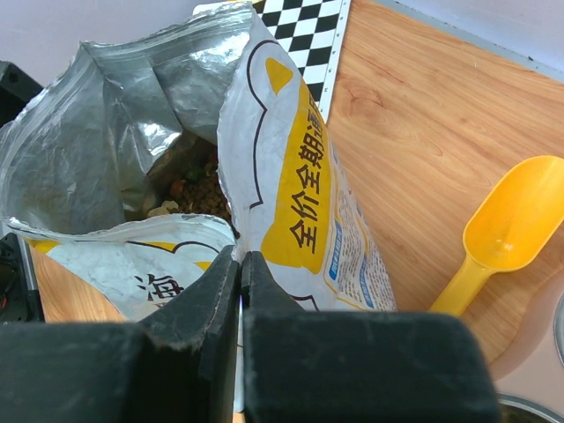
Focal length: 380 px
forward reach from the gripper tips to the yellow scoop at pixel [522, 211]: 135 millimeters
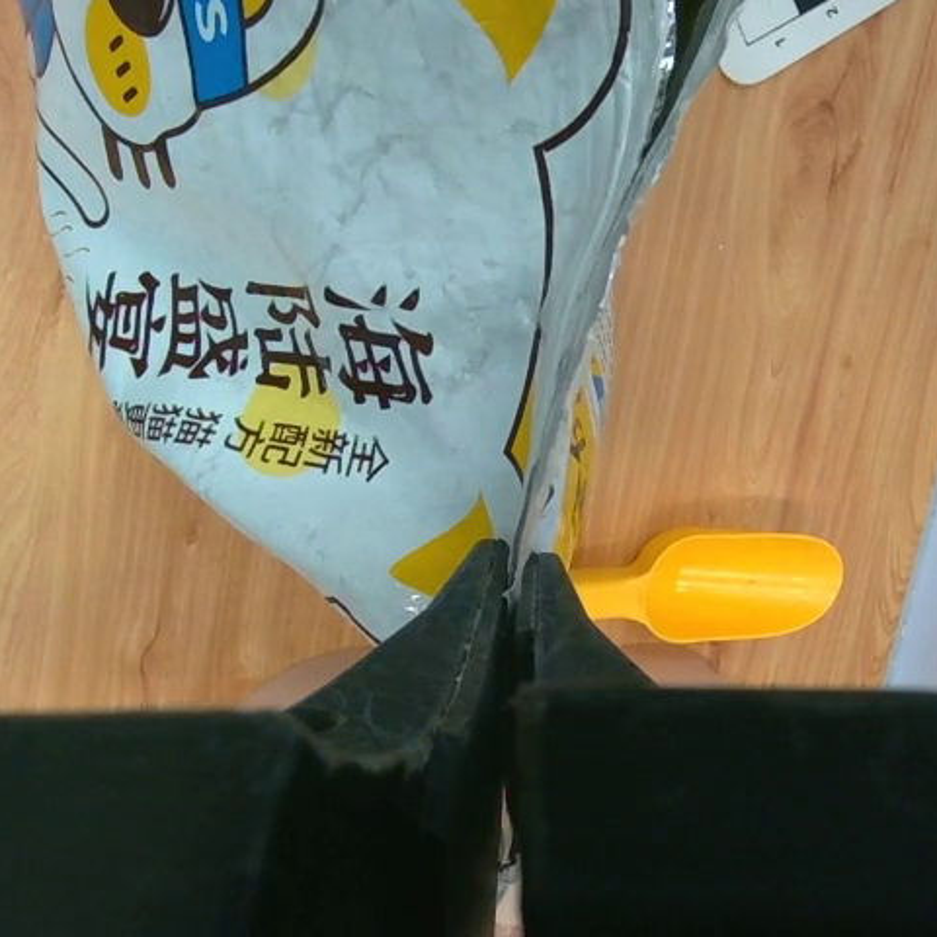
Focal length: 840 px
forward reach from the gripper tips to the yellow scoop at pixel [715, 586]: 147 millimeters
